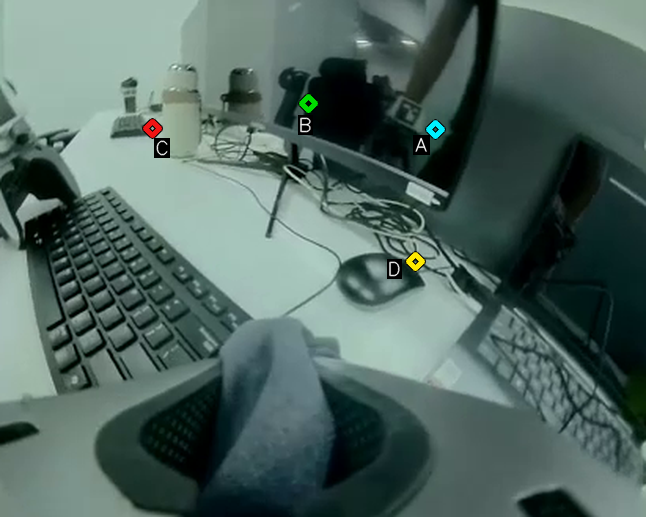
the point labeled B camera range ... 258 mm
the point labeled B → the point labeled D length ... 245 mm
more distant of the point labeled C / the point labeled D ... the point labeled C
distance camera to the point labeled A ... 174 mm
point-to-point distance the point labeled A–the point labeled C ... 971 mm
